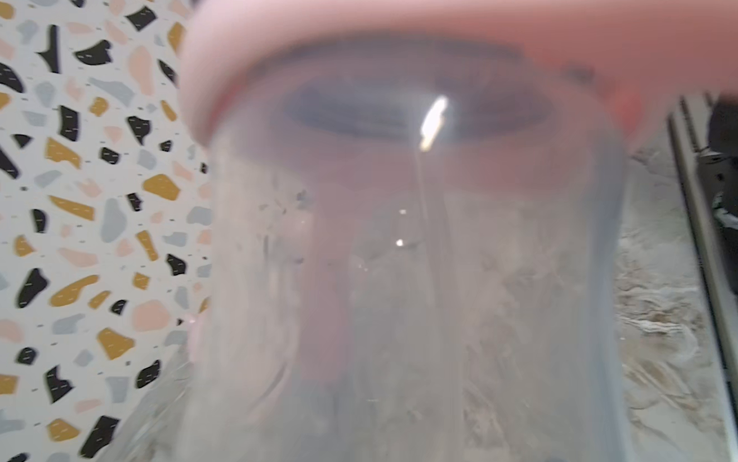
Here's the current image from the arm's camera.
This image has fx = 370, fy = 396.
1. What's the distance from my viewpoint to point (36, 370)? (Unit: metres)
0.504
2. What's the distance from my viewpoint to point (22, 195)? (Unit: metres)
0.514
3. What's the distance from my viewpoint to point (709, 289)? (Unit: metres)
0.355
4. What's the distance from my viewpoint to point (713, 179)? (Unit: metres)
0.426
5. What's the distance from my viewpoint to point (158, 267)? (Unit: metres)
0.654
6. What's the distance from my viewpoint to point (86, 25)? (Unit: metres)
0.598
